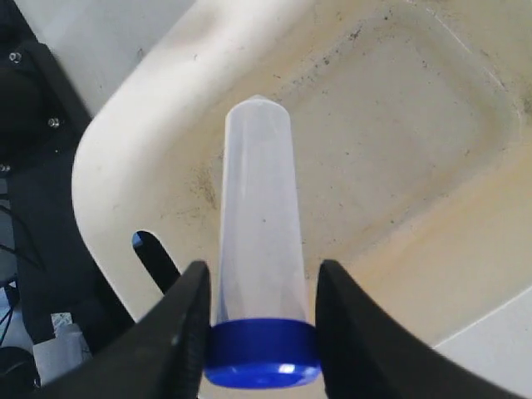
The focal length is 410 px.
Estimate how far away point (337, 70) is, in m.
0.307
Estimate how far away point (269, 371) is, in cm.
10.3
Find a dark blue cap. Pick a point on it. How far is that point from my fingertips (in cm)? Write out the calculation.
Where the fingertips would meet: pixel (263, 290), depth: about 12.0 cm
Dark blue cap: pixel (253, 353), depth: about 10.4 cm
Ahead = object depth - fingertip depth = 10.4 - 12.0 = -1.6 cm
Right of the fingertips: about -0.2 cm
Down from the fingertips: about 1.2 cm
Distance = sqrt(ahead^2 + right^2 + down^2) = sqrt((-1.6)^2 + (-0.2)^2 + 1.2^2) = 2.0 cm
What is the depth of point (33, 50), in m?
0.342
